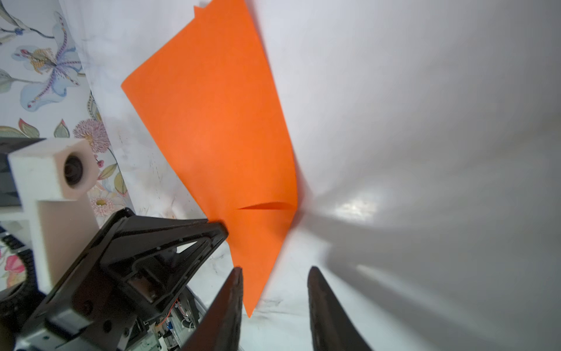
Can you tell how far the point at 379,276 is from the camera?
Somewhere near 8.0cm.

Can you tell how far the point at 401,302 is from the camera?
Maybe 7.6cm.

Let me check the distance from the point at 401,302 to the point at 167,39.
Estimated: 19.7cm.

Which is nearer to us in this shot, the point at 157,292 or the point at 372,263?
Looks like the point at 372,263.

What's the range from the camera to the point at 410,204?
It's roughly 6.4cm from the lens.

